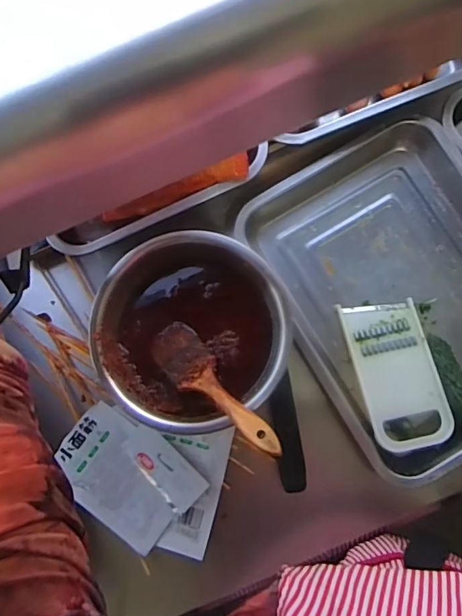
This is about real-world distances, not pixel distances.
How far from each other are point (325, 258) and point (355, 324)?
0.277 ft

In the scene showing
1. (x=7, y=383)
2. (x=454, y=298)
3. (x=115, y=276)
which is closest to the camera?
(x=7, y=383)

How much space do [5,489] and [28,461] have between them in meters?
0.027

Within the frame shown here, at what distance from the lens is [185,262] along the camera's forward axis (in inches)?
20.27

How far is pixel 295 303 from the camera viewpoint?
0.564 metres

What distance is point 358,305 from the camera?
1.850 feet

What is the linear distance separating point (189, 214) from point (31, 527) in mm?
437

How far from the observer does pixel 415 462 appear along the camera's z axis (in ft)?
1.709

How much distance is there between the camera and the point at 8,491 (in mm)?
254

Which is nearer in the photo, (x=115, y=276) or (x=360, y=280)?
(x=115, y=276)

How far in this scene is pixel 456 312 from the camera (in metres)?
0.549

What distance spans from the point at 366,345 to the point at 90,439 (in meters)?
0.321

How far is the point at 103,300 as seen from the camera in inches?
19.54

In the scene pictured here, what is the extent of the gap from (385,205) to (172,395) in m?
0.324

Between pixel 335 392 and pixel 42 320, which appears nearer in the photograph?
pixel 335 392

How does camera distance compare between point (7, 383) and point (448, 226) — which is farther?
point (448, 226)

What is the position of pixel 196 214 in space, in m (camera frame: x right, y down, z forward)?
(-0.043, -0.116, 0.618)

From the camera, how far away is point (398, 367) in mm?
531

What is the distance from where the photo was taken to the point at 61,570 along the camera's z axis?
0.796 feet

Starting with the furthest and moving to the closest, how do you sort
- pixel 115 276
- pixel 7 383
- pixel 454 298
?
pixel 454 298 > pixel 115 276 > pixel 7 383

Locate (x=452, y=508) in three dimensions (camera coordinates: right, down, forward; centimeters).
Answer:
(53.8, 48.9, 118.6)

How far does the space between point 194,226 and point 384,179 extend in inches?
9.25

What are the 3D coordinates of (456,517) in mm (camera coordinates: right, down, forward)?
(550, 511, 1187)
